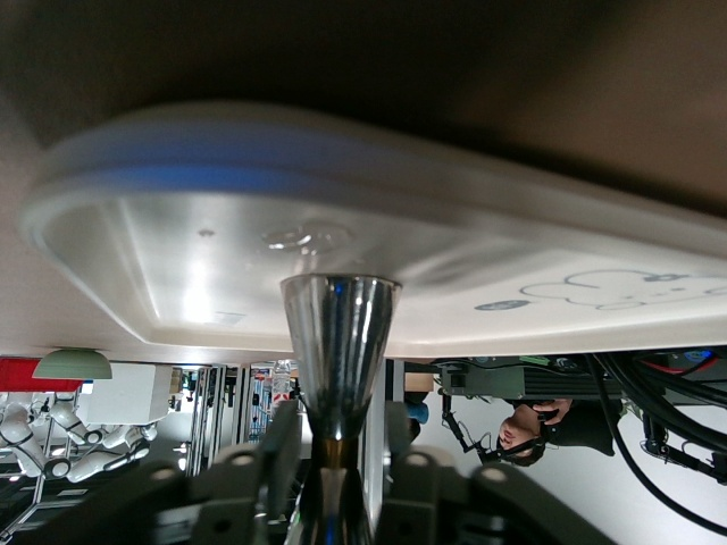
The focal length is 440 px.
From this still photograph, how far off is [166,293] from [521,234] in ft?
0.466

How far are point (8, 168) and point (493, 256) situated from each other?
9.8 centimetres

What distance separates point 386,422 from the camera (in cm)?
14.4

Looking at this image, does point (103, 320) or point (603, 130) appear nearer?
point (603, 130)

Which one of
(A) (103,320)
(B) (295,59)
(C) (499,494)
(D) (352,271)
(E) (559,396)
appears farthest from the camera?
(E) (559,396)

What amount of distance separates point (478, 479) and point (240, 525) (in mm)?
57

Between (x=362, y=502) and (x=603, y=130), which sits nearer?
(x=603, y=130)

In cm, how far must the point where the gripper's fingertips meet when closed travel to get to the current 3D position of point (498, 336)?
15.6

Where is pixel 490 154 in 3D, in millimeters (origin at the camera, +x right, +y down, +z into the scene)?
(17, -17, 62)

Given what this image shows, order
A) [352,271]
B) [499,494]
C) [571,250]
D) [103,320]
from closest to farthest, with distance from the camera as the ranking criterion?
[571,250], [499,494], [352,271], [103,320]

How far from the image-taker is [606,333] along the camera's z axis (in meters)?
0.224

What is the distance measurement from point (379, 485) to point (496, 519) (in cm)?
40.7

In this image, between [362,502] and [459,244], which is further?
[362,502]

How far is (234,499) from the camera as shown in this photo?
0.313ft

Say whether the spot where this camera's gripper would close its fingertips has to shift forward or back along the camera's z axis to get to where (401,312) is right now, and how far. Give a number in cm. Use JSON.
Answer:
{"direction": "forward", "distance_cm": 3.8}

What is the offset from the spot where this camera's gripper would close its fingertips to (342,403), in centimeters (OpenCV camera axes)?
(0.3, -2.5, -3.5)

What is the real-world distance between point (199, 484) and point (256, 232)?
0.072 m

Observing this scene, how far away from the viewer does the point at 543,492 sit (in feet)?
0.339

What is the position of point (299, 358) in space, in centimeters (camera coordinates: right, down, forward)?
(-2.1, 2.5, 13.6)

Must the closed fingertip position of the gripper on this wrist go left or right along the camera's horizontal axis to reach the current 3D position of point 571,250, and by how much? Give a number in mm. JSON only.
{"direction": "right", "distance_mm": 47}

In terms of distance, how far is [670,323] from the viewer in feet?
0.633

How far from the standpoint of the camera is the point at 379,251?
10.4cm

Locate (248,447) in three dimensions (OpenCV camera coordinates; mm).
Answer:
(-34, 49, 126)

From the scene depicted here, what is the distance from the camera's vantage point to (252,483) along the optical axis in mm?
107

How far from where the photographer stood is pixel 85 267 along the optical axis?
96mm

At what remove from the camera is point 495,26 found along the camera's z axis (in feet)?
0.136
